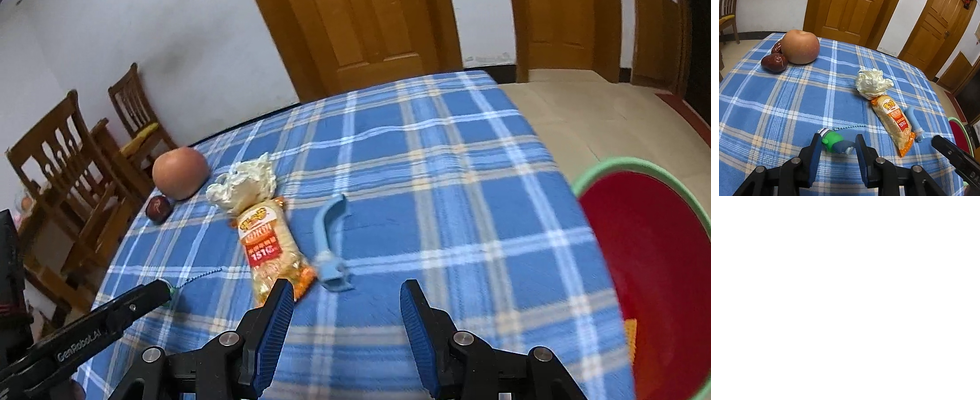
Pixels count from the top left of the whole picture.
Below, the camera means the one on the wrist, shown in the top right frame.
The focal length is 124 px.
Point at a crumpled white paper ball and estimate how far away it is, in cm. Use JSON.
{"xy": [872, 82], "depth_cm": 17.1}
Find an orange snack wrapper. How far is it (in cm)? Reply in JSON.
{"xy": [894, 124], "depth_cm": 16.5}
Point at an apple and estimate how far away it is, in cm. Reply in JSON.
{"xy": [800, 47], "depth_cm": 18.6}
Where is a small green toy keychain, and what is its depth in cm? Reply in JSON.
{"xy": [836, 143], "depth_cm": 11.4}
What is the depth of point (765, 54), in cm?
22.2
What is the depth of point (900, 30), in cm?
122.3
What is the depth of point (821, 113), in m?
0.168
